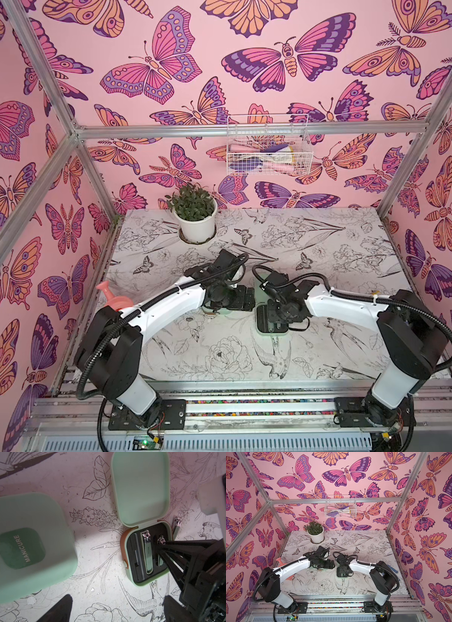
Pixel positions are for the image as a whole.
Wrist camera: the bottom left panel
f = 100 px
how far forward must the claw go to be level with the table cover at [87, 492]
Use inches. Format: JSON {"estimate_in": 4}
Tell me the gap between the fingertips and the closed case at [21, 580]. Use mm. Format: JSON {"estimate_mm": 118}
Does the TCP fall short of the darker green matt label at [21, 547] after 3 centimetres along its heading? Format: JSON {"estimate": true}
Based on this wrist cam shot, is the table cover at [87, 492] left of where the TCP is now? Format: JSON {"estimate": true}
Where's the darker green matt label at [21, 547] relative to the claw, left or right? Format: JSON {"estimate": "left"}
